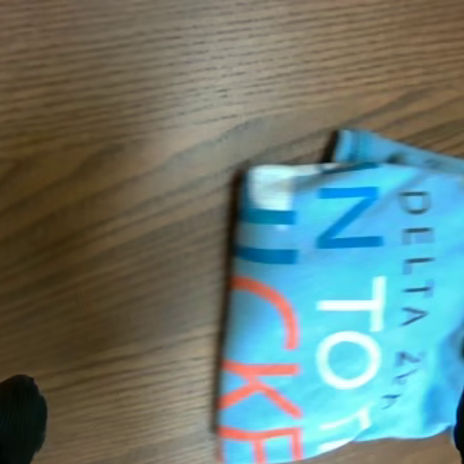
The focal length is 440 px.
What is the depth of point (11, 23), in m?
0.218
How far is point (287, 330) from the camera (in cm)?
26.9
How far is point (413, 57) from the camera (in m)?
0.264
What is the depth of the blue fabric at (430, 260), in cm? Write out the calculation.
Physical size ≈ 19.7 cm
Opposite edges: (413, 437), (441, 154)
Size in the image = sqrt((441 - 413)^2 + (437 - 154)^2) = 284 px
Distance = focal length * physical size / size in the image = 440 * 19.7 / 284 = 30.5 cm
